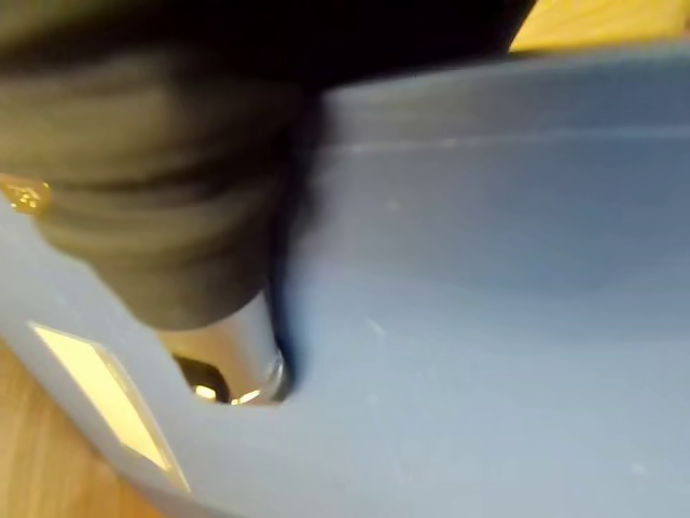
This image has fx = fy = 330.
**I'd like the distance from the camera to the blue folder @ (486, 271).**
6.0 cm

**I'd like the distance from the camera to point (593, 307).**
5.8 cm

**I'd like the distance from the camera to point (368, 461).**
10.5 cm

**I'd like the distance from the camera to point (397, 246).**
6.4 cm

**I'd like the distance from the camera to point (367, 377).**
8.5 cm

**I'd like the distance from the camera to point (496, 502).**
9.5 cm

